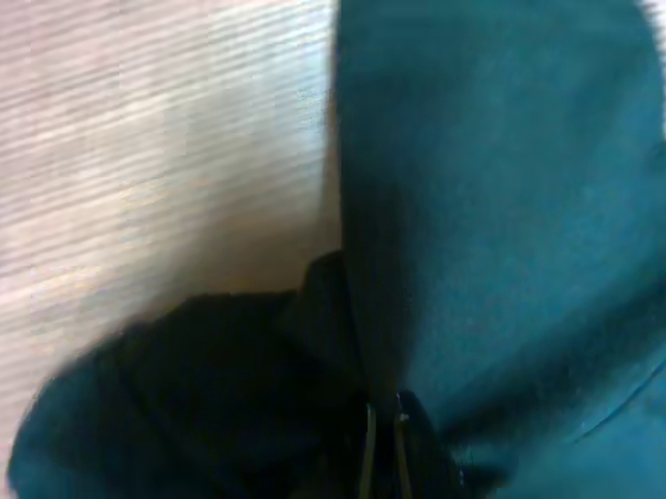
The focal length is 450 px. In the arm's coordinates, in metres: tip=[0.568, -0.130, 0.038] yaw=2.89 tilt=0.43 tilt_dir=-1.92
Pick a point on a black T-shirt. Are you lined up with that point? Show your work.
Black T-shirt: pixel (526, 208)
Where the gripper would land: (380, 365)
Error right in the image ≈ 0.043 m
Error up in the image ≈ 0.045 m
Image right, in the arm's axes = (cos(yaw), sin(yaw)) = (cos(2.89), sin(2.89)) = (-0.969, 0.249)
Image up, in the arm's axes = (-sin(yaw), cos(yaw)) = (-0.249, -0.969)
Move = error right × image right + error up × image up = 0.043 × (-0.969, 0.249) + 0.045 × (-0.249, -0.969) = (-0.053, -0.033) m
Goal = tip + move = (0.568, -0.130) + (-0.053, -0.033) = (0.515, -0.163) m
Length of the move = √((-0.053)² + (-0.033)²) = 0.062 m
Lined up (within 0.02 m)? 0.062 ≥ 0.02, so no
